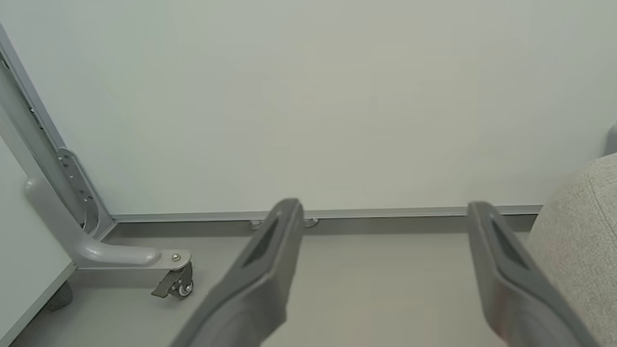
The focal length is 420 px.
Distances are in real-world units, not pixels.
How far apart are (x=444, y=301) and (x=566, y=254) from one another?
0.351 metres

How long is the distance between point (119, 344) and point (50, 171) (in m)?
0.338

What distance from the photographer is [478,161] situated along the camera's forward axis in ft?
2.153

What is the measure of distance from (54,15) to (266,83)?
13.30 inches

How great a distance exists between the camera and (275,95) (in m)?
0.678

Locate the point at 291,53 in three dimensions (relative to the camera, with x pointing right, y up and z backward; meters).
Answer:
(-0.024, 0.180, -0.634)

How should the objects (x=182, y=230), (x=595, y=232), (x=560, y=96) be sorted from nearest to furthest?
(x=595, y=232) < (x=560, y=96) < (x=182, y=230)

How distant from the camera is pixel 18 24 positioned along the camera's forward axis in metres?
0.705

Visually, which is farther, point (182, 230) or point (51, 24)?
point (182, 230)

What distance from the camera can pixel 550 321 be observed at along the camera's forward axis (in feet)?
0.218

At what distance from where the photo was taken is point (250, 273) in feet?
0.283

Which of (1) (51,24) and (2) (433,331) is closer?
(2) (433,331)

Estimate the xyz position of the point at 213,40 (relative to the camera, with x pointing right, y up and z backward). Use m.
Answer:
(-0.141, 0.199, -0.650)

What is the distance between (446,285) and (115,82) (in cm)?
64.6

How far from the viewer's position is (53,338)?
0.764 meters

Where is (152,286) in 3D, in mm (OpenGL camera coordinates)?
(-290, -214, -819)

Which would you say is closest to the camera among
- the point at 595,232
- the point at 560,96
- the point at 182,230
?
the point at 595,232

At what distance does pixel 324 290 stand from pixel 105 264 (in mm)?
386

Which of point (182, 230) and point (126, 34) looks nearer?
point (126, 34)

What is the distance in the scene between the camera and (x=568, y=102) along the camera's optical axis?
57.0 centimetres

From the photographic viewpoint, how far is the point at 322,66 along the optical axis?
63.3 centimetres

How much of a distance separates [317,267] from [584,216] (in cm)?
51.7

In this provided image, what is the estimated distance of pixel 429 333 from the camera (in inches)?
23.66
